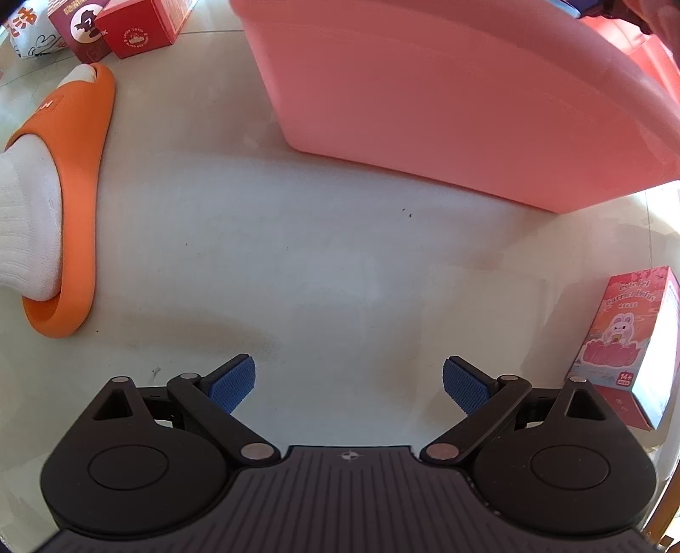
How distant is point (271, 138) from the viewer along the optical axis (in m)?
0.204

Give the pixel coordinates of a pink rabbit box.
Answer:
[624, 336]

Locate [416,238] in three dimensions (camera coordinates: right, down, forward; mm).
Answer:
(46, -29, 205)

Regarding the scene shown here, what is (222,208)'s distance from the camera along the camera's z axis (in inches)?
7.70

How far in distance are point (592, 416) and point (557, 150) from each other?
0.126 metres

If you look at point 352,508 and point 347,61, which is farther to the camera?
point 347,61

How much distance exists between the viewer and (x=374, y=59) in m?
0.096

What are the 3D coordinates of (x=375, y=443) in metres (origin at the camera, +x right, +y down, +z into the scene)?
(0.019, 0.107, 0.189)

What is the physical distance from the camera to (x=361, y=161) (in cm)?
19.8

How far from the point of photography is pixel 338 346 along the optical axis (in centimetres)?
19.3

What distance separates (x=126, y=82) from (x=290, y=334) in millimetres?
286

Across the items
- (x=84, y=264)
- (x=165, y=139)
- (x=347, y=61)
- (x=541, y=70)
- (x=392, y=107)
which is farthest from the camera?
(x=165, y=139)

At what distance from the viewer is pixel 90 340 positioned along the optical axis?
0.580 ft

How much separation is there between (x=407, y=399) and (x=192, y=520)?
173mm

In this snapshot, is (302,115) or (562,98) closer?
(562,98)

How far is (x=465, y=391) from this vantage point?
112 millimetres

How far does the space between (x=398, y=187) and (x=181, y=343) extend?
0.180 meters

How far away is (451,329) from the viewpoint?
201 millimetres
